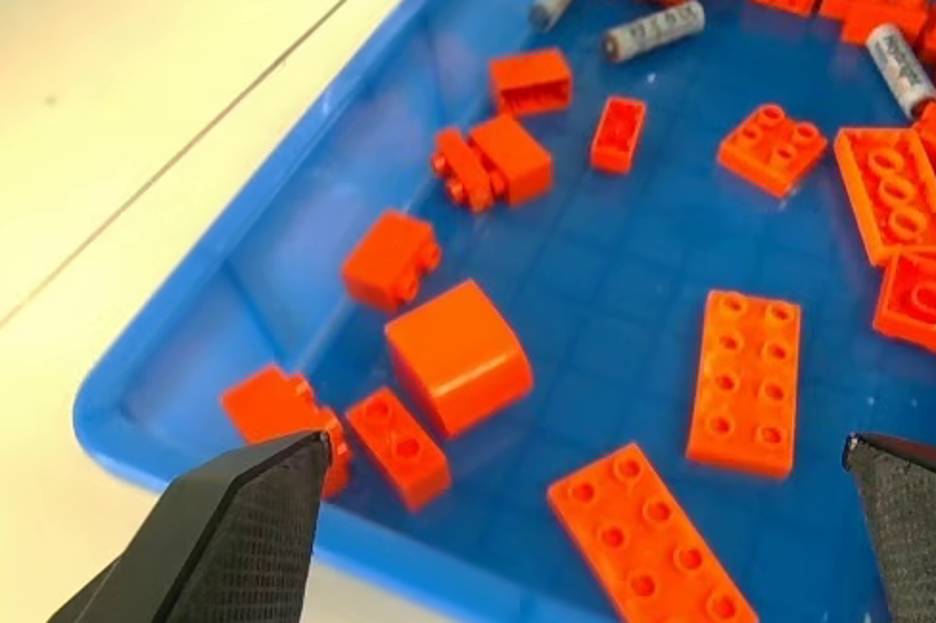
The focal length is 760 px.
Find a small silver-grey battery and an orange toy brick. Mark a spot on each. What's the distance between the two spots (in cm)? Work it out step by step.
Small silver-grey battery: at (645, 33), depth ≈ 31.5 cm
Orange toy brick: at (666, 583), depth ≈ 20.1 cm
Offset across the image ≈ 20.4 cm
Depth offset = 31.5 - 20.1 = 11.4 cm
Distance = √(offset across the image² + depth offset²) = √(20.4² + 11.4²) = 23.4 cm
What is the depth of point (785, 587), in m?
0.21
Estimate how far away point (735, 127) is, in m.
0.30
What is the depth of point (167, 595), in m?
0.06
